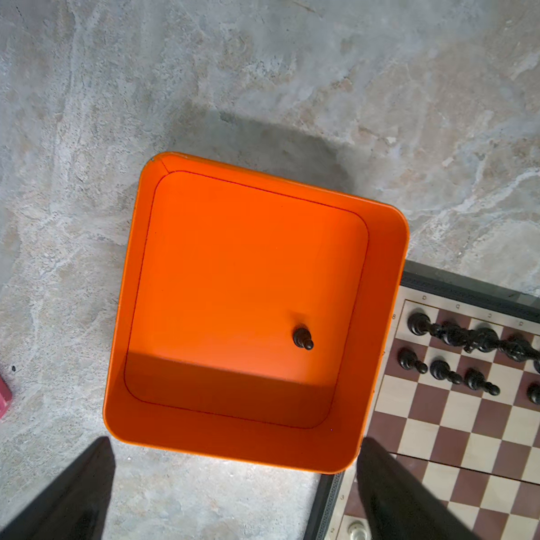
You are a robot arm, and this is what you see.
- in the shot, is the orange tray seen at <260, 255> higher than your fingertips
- Yep
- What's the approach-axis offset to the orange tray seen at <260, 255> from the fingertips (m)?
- 0.173 m
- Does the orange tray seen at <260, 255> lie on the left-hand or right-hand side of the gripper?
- Right
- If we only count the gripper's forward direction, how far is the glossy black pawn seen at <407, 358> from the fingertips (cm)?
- 13.6 cm
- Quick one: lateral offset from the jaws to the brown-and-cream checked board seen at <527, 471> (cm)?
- 27.0 cm right
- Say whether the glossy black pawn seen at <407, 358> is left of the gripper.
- Nope
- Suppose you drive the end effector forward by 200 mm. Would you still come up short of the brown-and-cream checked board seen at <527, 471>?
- Nope
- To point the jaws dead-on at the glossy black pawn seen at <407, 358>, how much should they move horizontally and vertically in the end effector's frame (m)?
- 0.147 m right, then 0.083 m down
